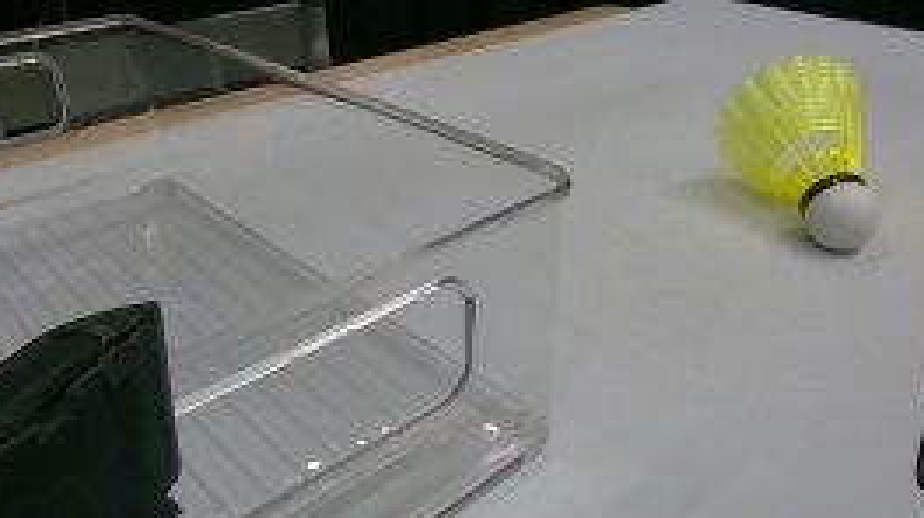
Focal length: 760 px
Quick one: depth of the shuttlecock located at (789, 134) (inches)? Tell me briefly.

12in.

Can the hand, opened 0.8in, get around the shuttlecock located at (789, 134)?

no

